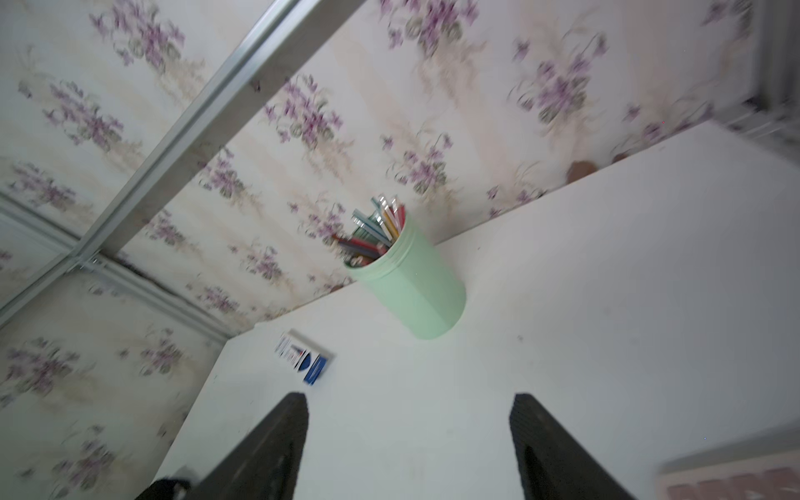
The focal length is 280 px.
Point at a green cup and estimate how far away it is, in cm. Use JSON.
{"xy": [409, 278], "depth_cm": 32.9}
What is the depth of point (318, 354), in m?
0.50
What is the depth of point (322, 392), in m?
0.46
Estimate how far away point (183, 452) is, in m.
0.58
